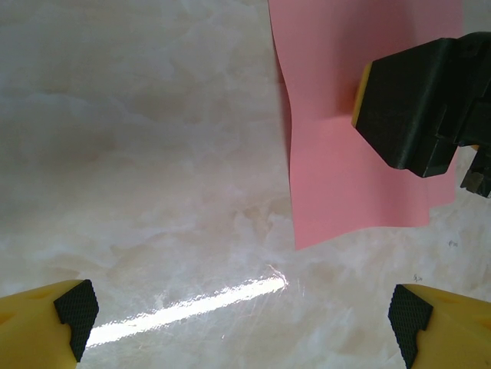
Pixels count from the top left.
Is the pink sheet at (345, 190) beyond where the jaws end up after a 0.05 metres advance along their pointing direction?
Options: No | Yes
Yes
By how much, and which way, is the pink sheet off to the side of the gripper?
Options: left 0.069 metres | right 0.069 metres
right 0.069 metres
